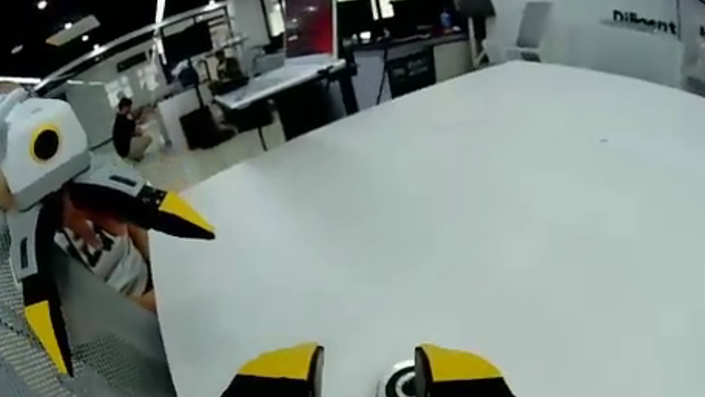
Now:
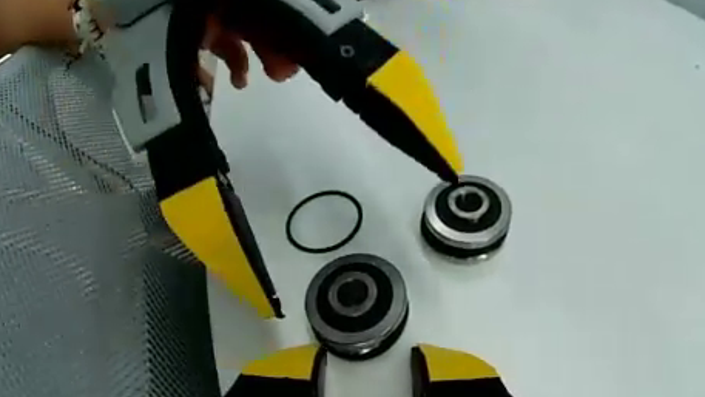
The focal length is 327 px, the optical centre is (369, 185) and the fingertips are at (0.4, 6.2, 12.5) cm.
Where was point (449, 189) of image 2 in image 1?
[394, 376]
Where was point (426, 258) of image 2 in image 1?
out of view
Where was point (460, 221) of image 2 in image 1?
out of view
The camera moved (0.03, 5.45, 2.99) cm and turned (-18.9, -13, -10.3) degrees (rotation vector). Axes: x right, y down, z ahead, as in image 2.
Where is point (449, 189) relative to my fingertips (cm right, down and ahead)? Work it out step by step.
Match in image 1: (394, 376)
Lens distortion: too large to triangulate
Depth ≈ 15.6 cm
Right of the camera = (x - centre x) * depth / focal length = (449 - 369) * 15.6 / 327 = 3.8 cm
Down from the camera = (y - centre y) * depth / focal length = (189 - 185) * 15.6 / 327 = 0.2 cm
Offset = (right, down, depth) - fingertips = (3.8, 0.2, 15.6) - (0.4, 6.2, 12.5) = (3.4, -6.0, 3.1) cm
Would closing now pinch that exact spot? no
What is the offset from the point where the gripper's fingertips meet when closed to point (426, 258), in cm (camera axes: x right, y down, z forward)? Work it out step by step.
Match in image 1: out of view, so can't triangulate
Depth ≈ 15.2 cm
Right of the camera = (x - centre x) * depth / focal length = (426 - 369) * 15.2 / 327 = 2.6 cm
Down from the camera = (y - centre y) * depth / focal length = (258 - 185) * 15.2 / 327 = 3.4 cm
Offset = (right, down, depth) - fingertips = (2.6, 3.4, 15.2) - (0.4, 6.2, 12.5) = (2.2, -2.8, 2.7) cm
Would closing now pinch that exact spot? no
